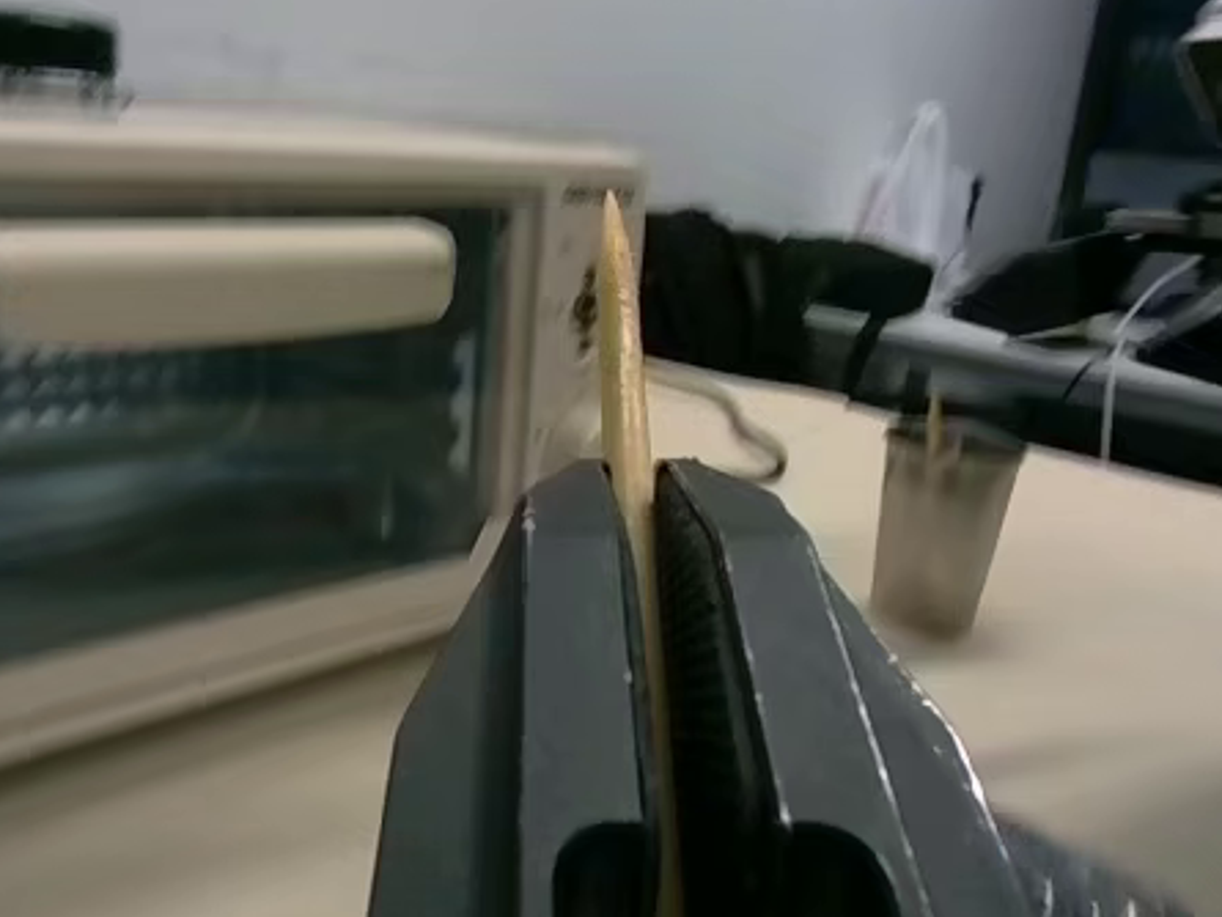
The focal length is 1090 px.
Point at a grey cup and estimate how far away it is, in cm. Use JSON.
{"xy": [948, 525], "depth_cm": 47.1}
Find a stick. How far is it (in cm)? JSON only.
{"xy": [621, 350], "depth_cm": 11.0}
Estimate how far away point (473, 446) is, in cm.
38.7
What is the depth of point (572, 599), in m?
0.071
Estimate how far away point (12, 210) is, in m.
0.254
